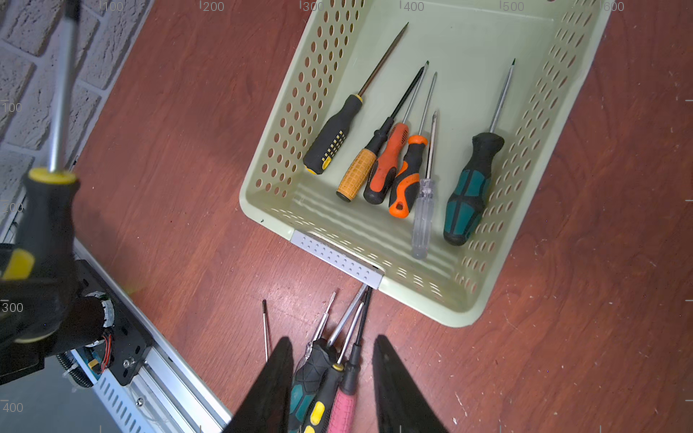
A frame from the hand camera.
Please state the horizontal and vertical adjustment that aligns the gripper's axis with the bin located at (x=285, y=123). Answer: 4.4 cm left; 5.1 cm up
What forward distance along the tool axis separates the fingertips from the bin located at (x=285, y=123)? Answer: approximately 19.2 cm
